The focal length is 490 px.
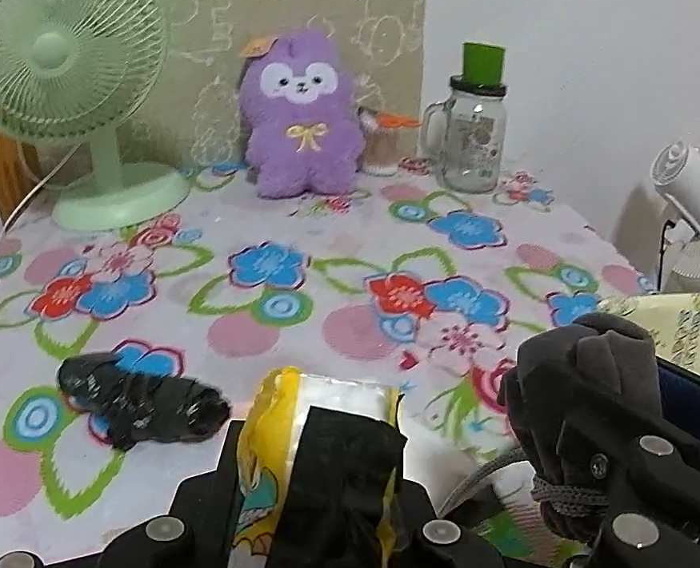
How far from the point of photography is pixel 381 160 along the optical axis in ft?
2.072

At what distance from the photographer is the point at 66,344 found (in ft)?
1.078

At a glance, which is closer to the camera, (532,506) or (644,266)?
(532,506)

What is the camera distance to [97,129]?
42.6cm

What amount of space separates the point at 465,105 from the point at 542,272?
22.9 centimetres

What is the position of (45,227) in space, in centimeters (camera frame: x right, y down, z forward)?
(-35.4, -7.1, 49.5)

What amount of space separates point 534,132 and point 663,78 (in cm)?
30.9

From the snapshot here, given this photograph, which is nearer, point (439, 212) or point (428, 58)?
point (439, 212)

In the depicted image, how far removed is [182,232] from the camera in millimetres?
490

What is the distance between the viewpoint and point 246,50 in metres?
0.564

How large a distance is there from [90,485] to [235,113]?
53.6 centimetres

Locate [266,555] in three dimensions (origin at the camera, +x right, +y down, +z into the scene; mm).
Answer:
(-11, 40, 63)

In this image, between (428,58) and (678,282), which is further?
(678,282)

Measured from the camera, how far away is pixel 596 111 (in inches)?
28.60

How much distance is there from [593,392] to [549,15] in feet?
2.403

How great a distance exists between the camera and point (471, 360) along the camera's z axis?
0.342 m

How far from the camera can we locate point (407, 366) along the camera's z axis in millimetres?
335

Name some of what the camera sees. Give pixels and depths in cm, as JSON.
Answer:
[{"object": "green lid", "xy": [483, 65], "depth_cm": 52.7}, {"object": "purple plush toy", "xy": [304, 124], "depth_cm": 53.9}, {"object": "table", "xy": [212, 311], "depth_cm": 37.5}, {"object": "green desk fan", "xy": [68, 72], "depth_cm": 35.9}]
